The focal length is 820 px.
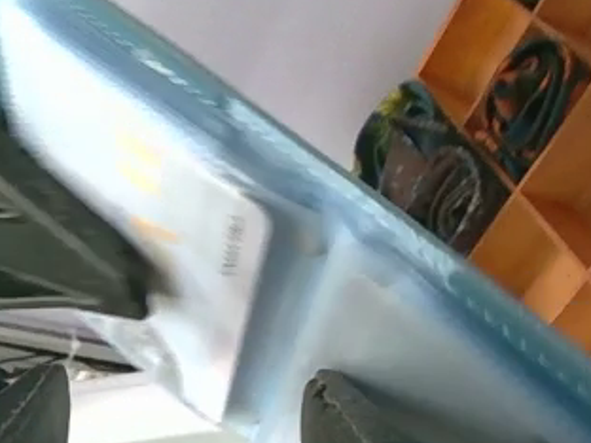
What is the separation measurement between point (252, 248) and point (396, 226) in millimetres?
24

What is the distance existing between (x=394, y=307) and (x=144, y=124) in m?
0.049

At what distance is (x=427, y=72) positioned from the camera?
64.3 cm

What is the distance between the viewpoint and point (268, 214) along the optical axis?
0.413ft

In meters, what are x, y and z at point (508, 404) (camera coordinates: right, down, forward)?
(0.029, 0.025, 0.114)

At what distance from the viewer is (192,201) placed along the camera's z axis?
13.6cm

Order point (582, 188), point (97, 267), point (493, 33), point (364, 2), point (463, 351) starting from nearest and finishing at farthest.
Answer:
point (463, 351) → point (97, 267) → point (582, 188) → point (493, 33) → point (364, 2)

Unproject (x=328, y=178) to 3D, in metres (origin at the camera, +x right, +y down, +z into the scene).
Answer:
(0.005, -0.006, 0.123)

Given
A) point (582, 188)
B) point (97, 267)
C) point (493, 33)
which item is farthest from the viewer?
point (493, 33)

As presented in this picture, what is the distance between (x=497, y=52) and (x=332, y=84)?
16.3 cm

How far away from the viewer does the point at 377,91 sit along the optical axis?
75.8 cm

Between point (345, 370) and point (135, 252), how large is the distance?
4.9 cm

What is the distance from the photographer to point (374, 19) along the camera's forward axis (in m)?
0.716

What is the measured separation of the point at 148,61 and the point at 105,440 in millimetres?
382

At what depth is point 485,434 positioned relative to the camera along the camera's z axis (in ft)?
0.392

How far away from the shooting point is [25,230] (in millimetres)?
176

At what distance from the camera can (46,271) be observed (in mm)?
181

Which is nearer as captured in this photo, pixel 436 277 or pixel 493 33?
pixel 436 277

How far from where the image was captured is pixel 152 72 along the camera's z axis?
0.425ft

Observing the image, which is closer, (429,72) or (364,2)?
(429,72)

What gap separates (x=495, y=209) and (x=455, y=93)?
140 millimetres

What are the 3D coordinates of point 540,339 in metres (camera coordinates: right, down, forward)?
(0.032, 0.016, 0.113)
